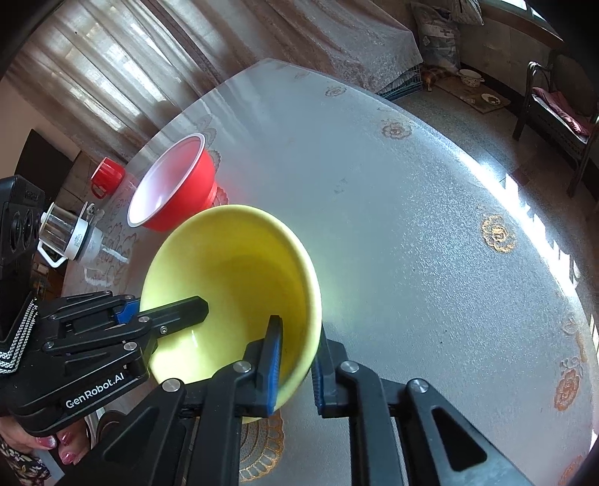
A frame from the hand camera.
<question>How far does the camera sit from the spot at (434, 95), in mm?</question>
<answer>Approximately 1299 mm</answer>
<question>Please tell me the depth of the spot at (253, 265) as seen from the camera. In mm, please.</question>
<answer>Approximately 133 mm</answer>
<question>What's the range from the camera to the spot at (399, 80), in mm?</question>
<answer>Approximately 1252 mm</answer>
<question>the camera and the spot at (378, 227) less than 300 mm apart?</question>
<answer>Yes</answer>
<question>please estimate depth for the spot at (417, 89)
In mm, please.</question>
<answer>Approximately 1364 mm</answer>
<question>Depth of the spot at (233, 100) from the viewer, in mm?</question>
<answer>Approximately 363 mm</answer>
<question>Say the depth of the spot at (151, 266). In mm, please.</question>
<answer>Approximately 120 mm</answer>
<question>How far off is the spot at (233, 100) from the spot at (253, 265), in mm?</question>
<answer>Approximately 380 mm</answer>
